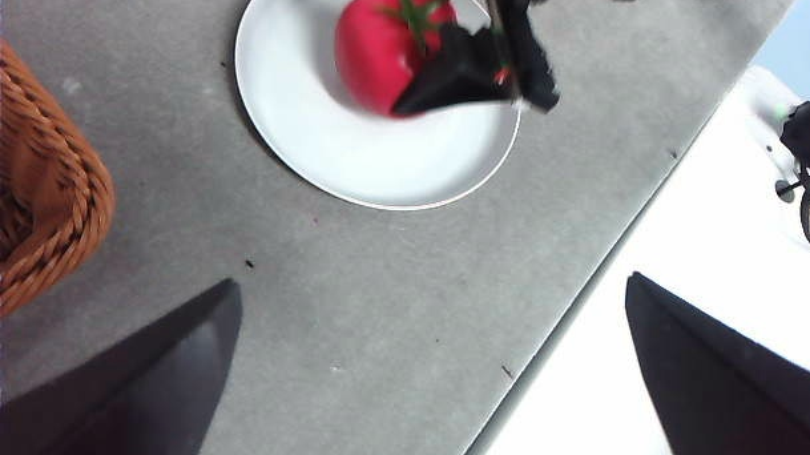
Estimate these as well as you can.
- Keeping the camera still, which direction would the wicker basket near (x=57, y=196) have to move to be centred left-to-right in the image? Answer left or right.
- Right
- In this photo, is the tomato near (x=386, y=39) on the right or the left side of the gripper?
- Left
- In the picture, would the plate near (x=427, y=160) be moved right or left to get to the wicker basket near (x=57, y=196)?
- Left
